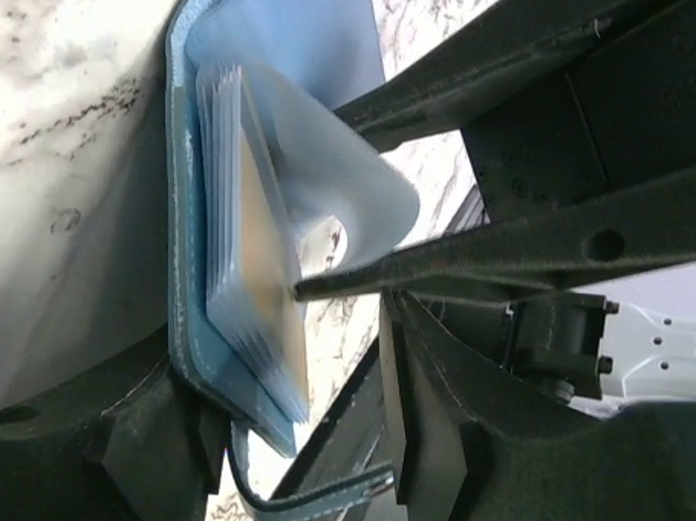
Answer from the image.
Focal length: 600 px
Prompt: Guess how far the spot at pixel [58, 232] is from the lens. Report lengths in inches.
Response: It's 4.3 inches away.

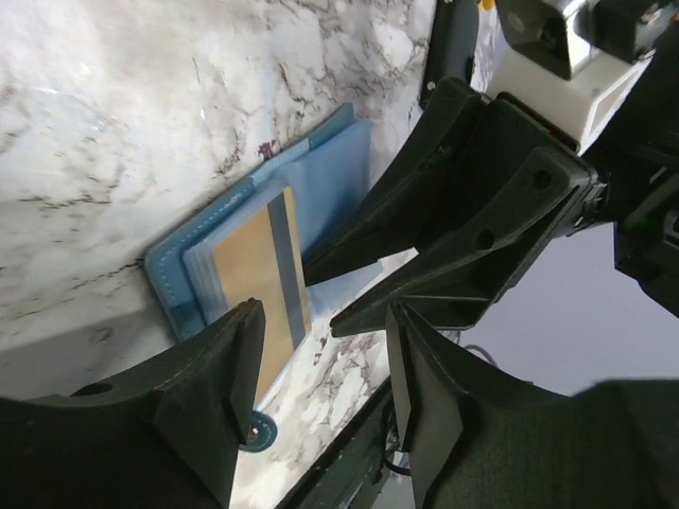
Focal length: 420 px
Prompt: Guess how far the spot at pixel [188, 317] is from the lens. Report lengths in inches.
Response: It's 5.7 inches away.

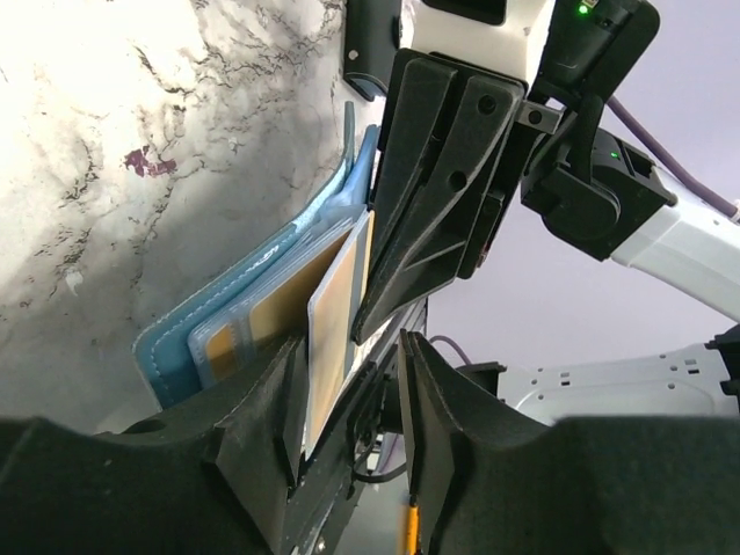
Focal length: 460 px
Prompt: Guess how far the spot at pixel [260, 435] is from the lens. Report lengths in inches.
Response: It's 3.3 inches away.

